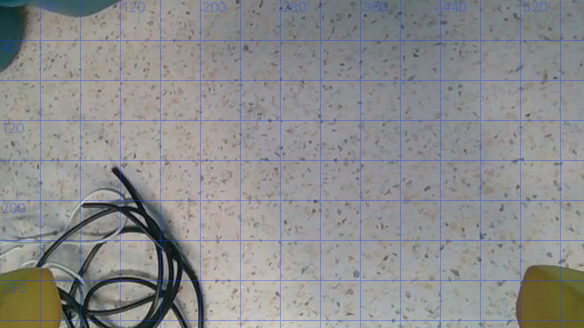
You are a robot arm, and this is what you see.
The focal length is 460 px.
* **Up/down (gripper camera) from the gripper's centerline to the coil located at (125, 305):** down
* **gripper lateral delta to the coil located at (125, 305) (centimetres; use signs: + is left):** 9.9
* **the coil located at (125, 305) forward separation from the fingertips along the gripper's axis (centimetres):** 13.9
